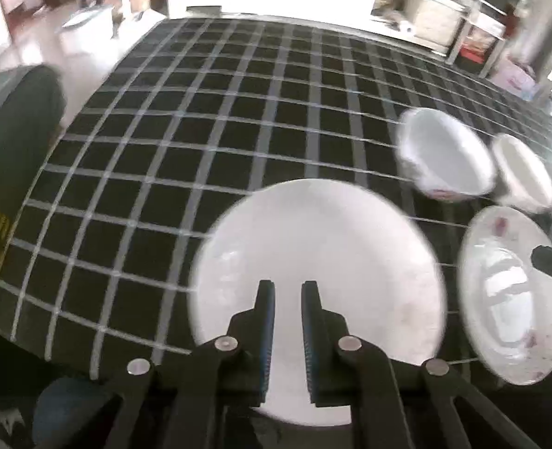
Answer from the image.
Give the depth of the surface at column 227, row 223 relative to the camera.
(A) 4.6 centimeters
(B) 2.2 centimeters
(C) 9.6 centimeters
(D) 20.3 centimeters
(D)

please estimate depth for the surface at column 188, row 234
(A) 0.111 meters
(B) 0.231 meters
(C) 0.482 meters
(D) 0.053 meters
(B)

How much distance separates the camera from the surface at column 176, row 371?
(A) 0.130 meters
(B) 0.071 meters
(B)

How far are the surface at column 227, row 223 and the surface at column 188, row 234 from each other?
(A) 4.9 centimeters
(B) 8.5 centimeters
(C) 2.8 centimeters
(A)

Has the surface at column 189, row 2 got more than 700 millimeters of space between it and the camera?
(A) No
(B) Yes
(B)

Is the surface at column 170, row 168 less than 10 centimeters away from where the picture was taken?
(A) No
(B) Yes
(A)

